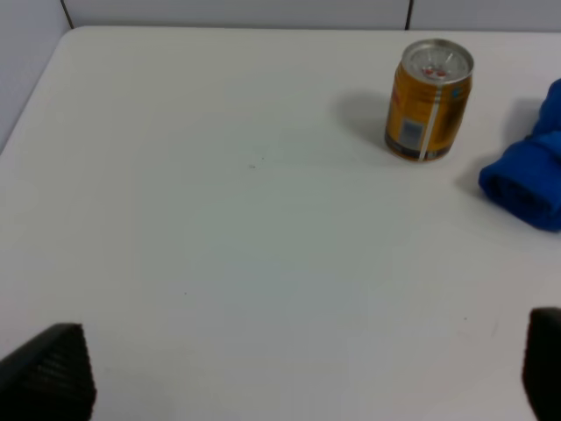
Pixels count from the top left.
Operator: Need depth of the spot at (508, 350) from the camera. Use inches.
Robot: 15.2 in
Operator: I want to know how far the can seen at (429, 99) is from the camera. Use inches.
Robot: 17.7 in
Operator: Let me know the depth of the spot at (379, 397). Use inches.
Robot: 14.2 in
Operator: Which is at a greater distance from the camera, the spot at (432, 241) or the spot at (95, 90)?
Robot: the spot at (95, 90)
